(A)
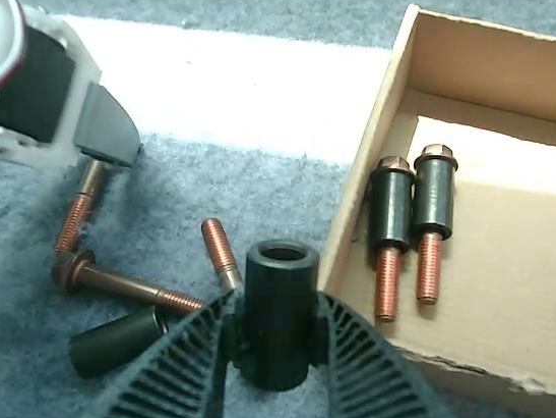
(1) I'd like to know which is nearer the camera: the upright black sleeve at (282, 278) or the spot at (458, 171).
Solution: The upright black sleeve at (282, 278).
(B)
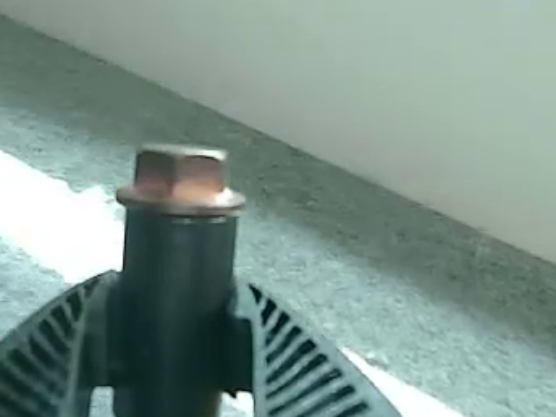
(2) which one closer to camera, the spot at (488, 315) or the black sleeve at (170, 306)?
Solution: The black sleeve at (170, 306).
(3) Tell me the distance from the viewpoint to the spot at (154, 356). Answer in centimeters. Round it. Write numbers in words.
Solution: Twelve centimetres.
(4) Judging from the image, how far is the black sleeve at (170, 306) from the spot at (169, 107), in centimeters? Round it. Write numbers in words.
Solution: Forty-six centimetres.
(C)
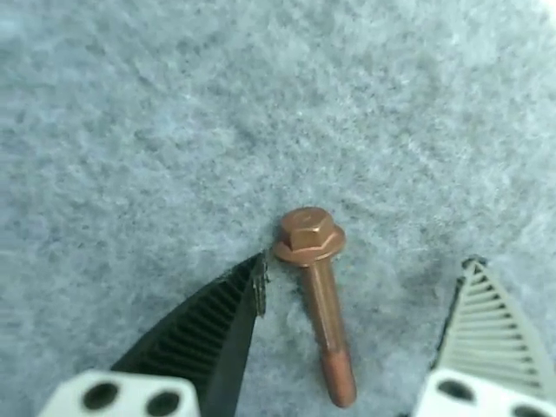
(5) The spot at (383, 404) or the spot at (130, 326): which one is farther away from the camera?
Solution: The spot at (383, 404).
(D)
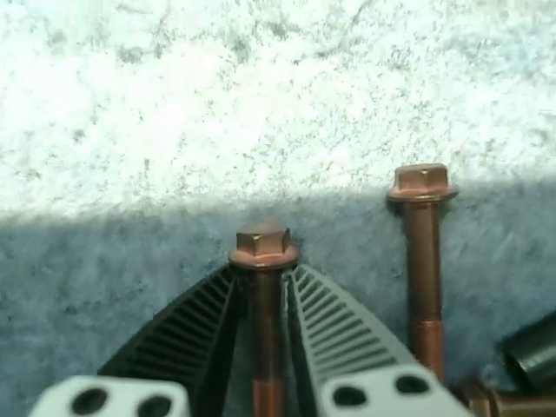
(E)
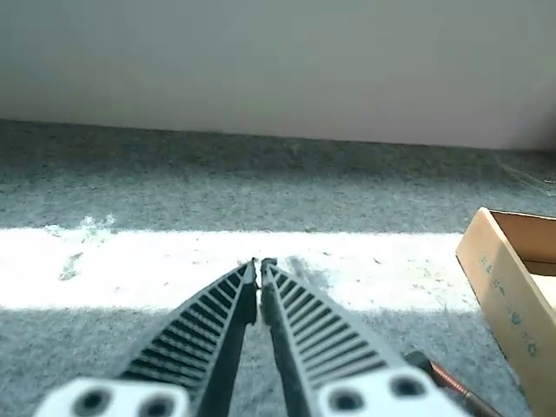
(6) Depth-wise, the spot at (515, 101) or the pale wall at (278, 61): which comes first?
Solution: The pale wall at (278, 61).
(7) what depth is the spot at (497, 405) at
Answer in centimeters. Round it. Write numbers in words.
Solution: Twenty-four centimetres.
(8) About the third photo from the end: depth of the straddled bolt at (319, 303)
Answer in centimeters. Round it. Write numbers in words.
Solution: Twelve centimetres.
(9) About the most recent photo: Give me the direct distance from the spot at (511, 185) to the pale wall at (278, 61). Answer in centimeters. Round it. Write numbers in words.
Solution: Thirty-one centimetres.
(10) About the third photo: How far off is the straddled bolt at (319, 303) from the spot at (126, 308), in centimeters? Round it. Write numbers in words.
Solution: Six centimetres.
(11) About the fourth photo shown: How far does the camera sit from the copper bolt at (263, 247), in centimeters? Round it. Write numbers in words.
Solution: Eleven centimetres.
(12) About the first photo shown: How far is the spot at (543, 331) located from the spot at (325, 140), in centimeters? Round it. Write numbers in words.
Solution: Thirteen centimetres.
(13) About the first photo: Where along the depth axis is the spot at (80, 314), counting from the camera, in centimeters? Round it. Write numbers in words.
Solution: Twenty centimetres.
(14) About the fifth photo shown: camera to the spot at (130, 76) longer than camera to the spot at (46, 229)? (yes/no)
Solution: Yes.
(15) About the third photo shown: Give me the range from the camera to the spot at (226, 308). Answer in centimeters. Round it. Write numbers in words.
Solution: Ten centimetres.
